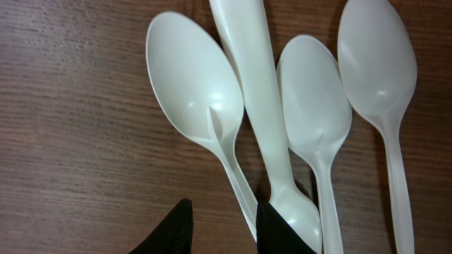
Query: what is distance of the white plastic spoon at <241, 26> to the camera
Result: about 9.7 centimeters
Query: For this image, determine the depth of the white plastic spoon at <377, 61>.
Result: about 10.4 centimeters
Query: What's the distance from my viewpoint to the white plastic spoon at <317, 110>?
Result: about 11.0 centimeters
